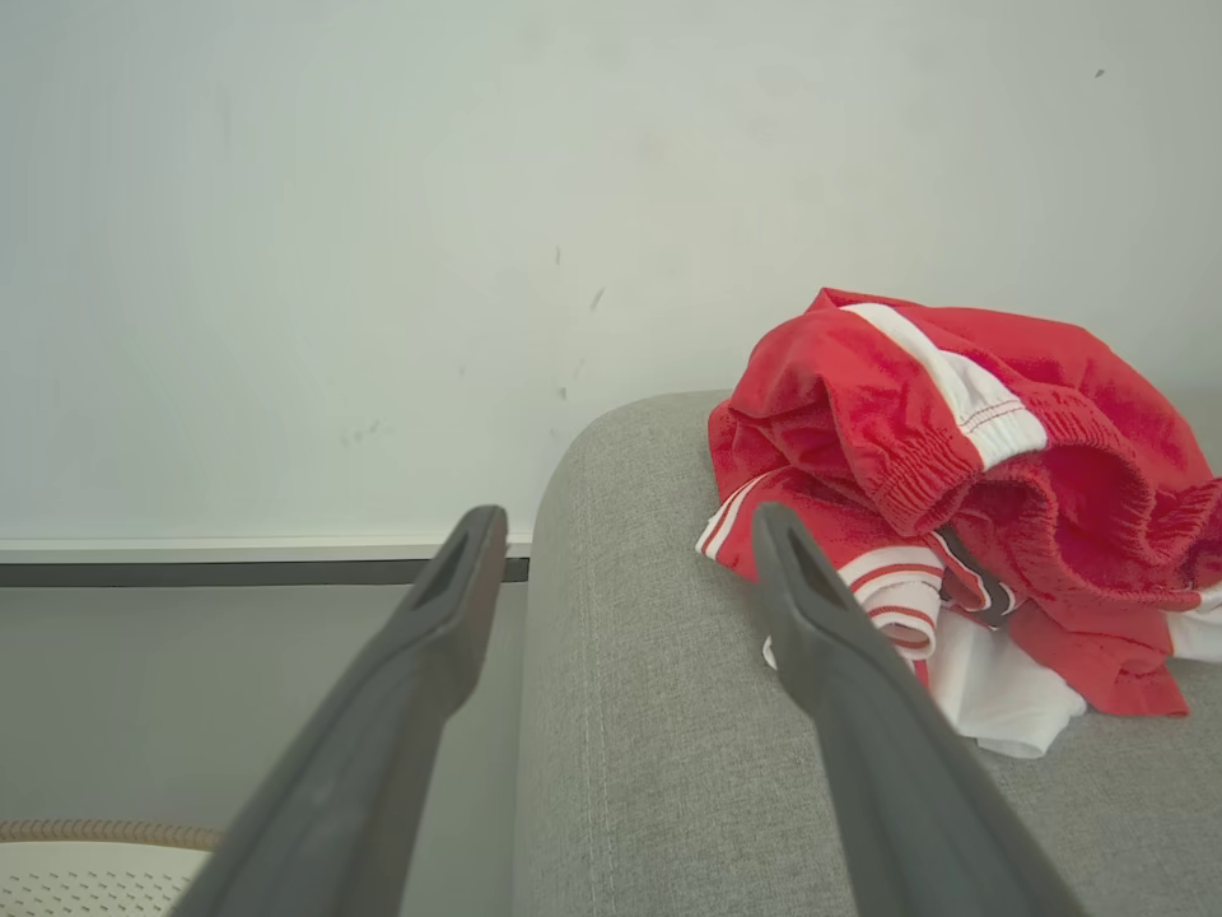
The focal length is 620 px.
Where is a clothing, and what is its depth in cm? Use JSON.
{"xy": [982, 460], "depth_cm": 18.0}
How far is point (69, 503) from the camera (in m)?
0.600
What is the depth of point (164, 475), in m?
0.589
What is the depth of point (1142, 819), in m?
0.197
